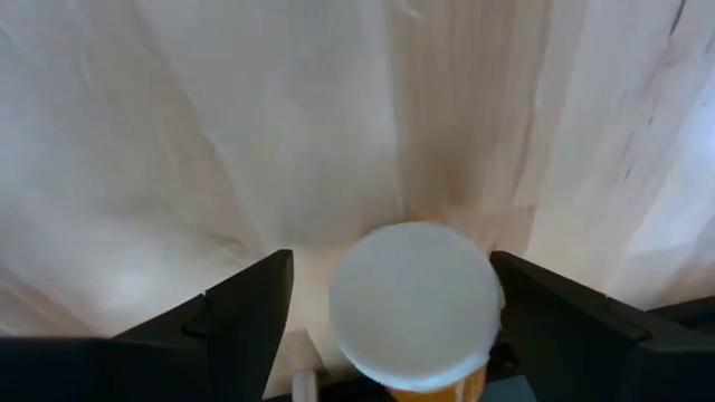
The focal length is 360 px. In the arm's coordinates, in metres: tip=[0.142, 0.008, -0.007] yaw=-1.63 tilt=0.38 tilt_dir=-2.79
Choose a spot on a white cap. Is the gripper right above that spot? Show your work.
White cap: pixel (416, 293)
Where the gripper would land: (393, 265)
Offset right in the picture ≈ 0.000 m
Offset up in the picture ≈ 0.013 m, after correcting for the viewing angle (in raw pixels, the point is below the landing spot)
Picture right, in the arm's axes = (cos(yaw), sin(yaw)) = (cos(-1.63), sin(-1.63)) = (-0.059, -0.998)
Picture up, in the arm's axes = (-sin(yaw), cos(yaw)) = (0.998, -0.059)
Move = offset right × picture right + offset up × picture up = 0.000 × (-0.059, -0.998) + 0.013 × (0.998, -0.059) = (0.013, -0.001) m
New position = tip + move = (0.142, 0.008) + (0.013, -0.001) = (0.155, 0.007) m
Length of the move = √(0.013² + (-0.001)²) = 0.013 m
Lined up (within 0.02 m)? 0.013 < 0.02, so yes
